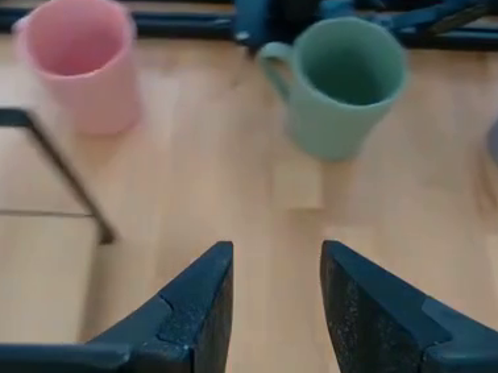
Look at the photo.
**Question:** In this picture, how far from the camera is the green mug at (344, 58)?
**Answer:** Roughly 36.9 cm.

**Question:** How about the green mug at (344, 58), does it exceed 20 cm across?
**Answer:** nope

